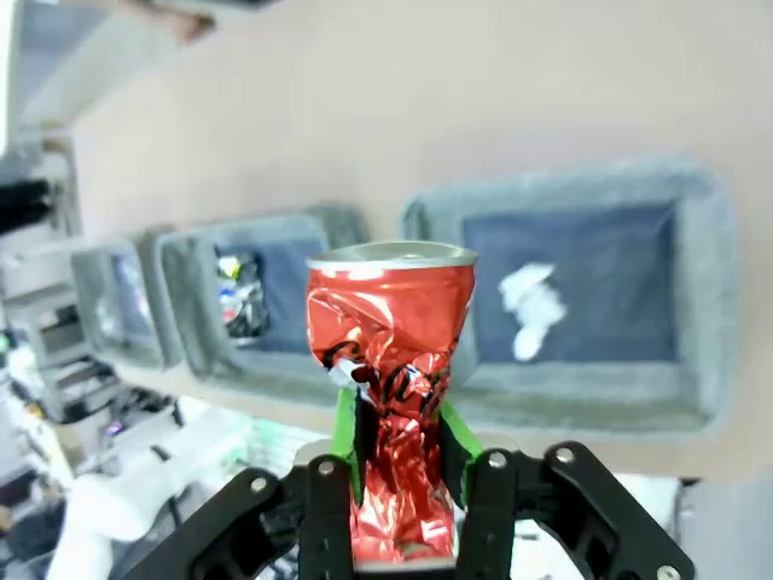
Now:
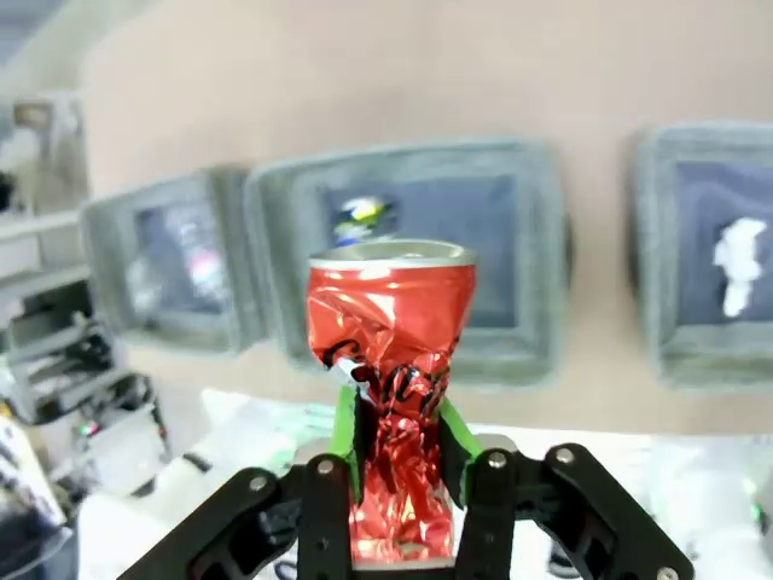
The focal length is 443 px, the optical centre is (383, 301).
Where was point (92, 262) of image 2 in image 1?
[79, 296]
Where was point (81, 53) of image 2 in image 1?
[100, 85]
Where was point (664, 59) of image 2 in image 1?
[454, 114]
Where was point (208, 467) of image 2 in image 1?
[168, 456]
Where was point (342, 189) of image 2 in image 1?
[226, 247]
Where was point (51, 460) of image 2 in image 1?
[78, 456]
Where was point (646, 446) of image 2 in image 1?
hidden
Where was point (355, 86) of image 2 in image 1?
[229, 166]
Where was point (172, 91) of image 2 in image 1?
[125, 163]
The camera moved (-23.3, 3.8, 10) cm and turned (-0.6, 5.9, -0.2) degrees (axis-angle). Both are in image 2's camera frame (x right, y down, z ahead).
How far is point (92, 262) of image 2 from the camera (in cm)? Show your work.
In image 1: (79, 296)
Lens distortion: too large to triangulate
Estimated depth: about 56.1 cm
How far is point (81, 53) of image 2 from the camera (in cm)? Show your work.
In image 1: (100, 85)
Lens distortion: too large to triangulate
Estimated depth: about 175.9 cm
